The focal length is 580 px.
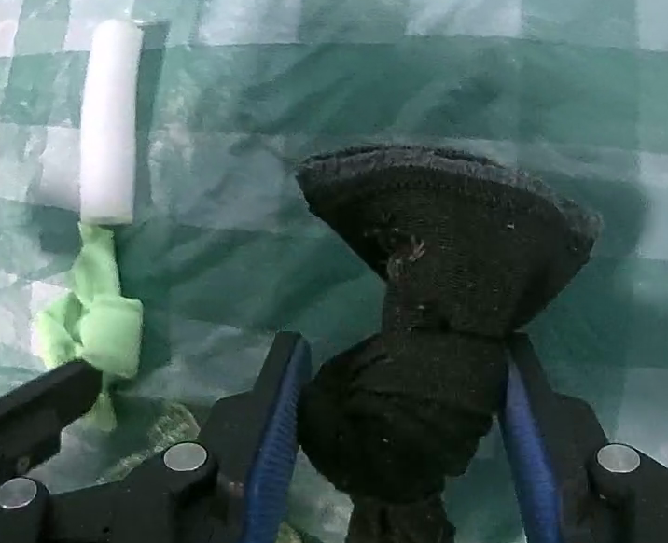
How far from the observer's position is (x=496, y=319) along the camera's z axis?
4.11 inches

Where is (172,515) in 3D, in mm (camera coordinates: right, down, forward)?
(-22, 33, 71)

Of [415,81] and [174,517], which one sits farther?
[415,81]

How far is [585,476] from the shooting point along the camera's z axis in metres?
0.073

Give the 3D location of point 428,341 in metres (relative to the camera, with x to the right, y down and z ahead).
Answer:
(0.017, 0.013, 0.106)

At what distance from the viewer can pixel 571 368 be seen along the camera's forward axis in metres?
0.146

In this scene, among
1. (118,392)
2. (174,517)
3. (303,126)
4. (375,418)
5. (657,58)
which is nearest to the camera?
(174,517)

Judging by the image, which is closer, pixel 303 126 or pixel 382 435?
pixel 382 435

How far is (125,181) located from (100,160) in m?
0.012

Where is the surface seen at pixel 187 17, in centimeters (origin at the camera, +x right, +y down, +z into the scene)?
(-5.2, -8.5, 17.9)

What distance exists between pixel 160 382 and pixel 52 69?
0.419ft

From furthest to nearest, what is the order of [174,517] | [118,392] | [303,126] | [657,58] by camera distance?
1. [118,392]
2. [303,126]
3. [657,58]
4. [174,517]

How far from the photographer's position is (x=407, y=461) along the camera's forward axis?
0.355 ft

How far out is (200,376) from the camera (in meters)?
0.181

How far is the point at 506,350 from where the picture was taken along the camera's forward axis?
10.8cm

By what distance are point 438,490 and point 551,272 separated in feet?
0.171

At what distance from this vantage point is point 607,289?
0.467ft

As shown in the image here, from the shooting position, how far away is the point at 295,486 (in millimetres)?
173

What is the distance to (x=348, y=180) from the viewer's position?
4.34 inches

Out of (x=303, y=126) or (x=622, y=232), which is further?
(x=303, y=126)

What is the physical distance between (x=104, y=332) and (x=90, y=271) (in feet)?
0.073

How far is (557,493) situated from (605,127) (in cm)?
10.7

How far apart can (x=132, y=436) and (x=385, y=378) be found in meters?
0.124
